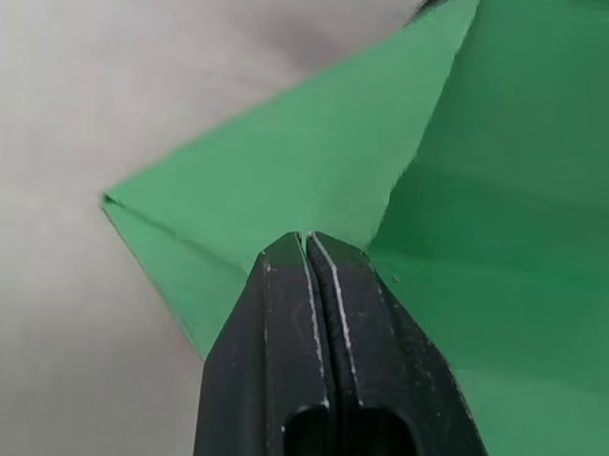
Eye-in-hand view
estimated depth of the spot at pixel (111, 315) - 0.118 meters
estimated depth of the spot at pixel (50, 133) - 0.136 meters
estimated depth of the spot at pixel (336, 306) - 0.069 meters
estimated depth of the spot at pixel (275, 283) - 0.073 meters
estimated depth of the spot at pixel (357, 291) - 0.072 meters
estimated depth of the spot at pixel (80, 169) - 0.133 meters
